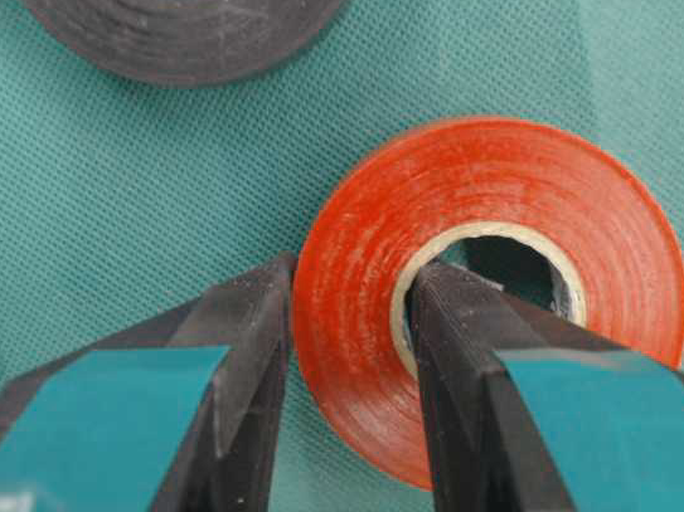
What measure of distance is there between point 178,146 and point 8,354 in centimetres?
6.2

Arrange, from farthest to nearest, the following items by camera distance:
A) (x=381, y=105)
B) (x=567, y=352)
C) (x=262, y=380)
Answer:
(x=381, y=105)
(x=262, y=380)
(x=567, y=352)

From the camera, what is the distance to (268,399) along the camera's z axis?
14.4 centimetres

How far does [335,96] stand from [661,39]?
0.068 metres

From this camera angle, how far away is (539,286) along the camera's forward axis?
17.6 cm

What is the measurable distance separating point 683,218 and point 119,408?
13.4 cm

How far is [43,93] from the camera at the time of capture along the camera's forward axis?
0.171m

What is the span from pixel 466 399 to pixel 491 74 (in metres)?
0.087

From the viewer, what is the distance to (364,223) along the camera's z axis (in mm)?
147

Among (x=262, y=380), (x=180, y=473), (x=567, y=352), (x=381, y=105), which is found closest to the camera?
(x=180, y=473)

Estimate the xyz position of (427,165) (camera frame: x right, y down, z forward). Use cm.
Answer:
(1.5, -1.6, 14.5)

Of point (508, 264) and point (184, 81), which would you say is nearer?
point (184, 81)

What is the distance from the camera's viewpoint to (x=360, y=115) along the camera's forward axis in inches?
6.74

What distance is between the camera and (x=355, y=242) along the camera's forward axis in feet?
0.485

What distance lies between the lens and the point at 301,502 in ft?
0.620

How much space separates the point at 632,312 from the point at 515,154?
1.45 inches

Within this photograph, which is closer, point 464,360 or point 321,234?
point 464,360

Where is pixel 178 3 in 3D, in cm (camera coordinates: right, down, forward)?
(-3.1, -4.7, 15.0)

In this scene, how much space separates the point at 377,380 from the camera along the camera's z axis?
152 millimetres

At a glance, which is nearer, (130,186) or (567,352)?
(567,352)

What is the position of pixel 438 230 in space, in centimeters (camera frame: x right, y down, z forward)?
(1.8, -0.5, 14.7)

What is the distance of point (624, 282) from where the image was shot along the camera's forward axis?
0.149 meters

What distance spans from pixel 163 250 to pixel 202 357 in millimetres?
81
